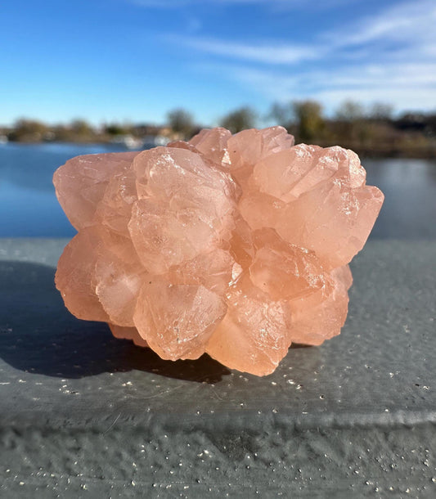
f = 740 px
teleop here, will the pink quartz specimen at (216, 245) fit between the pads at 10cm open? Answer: yes
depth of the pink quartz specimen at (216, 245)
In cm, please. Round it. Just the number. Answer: 14
